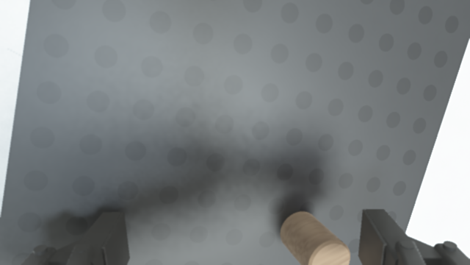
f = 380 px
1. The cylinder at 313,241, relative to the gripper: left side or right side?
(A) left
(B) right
B
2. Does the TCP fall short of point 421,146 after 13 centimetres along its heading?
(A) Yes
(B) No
B
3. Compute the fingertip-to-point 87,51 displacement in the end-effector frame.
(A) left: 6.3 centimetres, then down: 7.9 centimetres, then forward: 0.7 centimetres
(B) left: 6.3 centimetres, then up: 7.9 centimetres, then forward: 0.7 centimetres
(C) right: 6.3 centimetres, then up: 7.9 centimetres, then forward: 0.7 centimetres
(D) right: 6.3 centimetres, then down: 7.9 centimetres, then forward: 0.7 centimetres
B
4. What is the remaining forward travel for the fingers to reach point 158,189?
1.0 centimetres
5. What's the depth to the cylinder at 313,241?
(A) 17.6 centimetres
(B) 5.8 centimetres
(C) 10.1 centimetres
A
